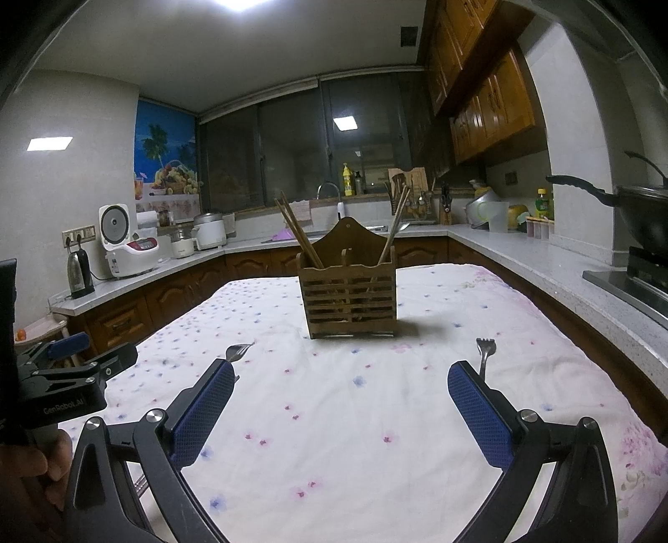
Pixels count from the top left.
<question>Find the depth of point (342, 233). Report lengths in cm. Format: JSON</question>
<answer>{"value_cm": 42}</answer>
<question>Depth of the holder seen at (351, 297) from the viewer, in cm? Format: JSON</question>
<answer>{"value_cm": 39}</answer>
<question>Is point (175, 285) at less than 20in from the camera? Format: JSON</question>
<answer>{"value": false}</answer>
